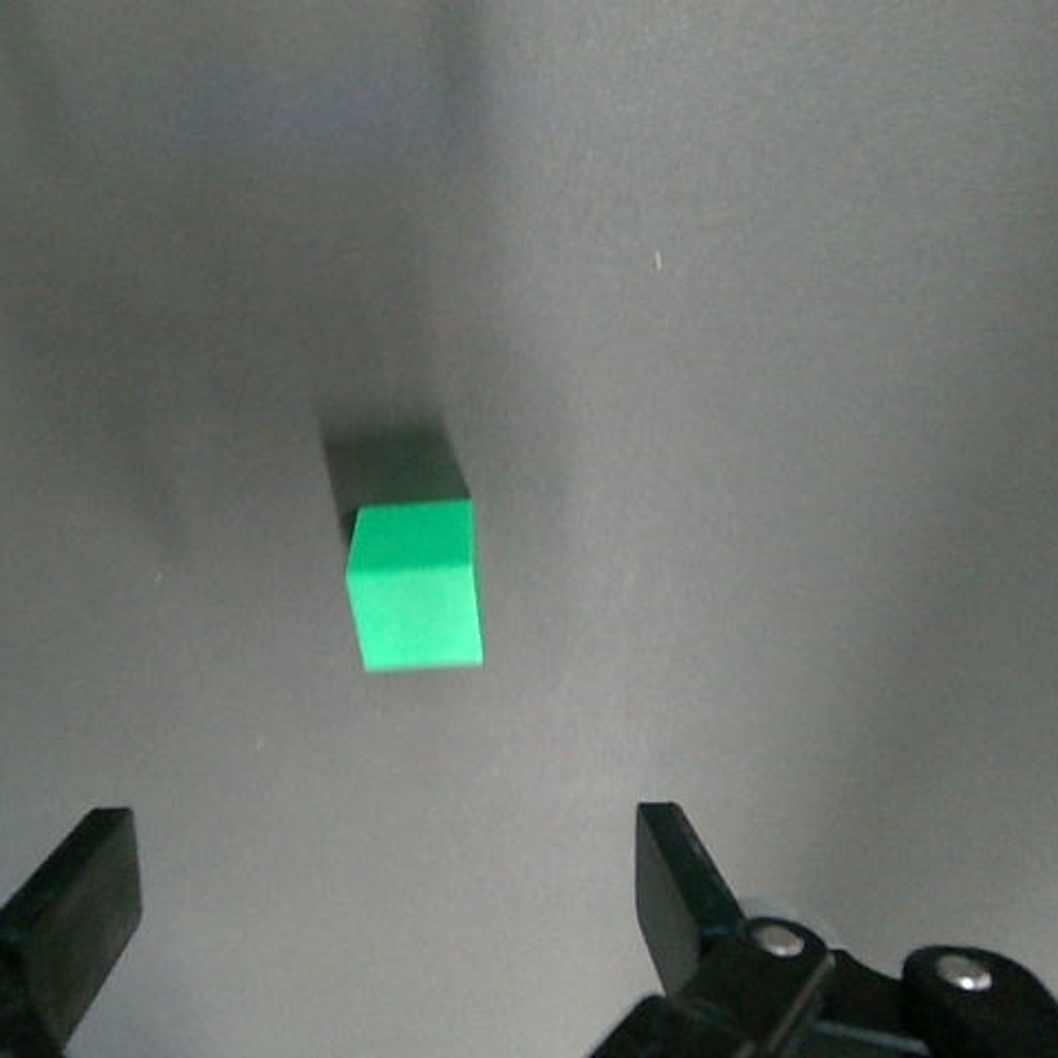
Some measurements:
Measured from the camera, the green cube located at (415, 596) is 24 cm away.
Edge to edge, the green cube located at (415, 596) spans 4 cm.
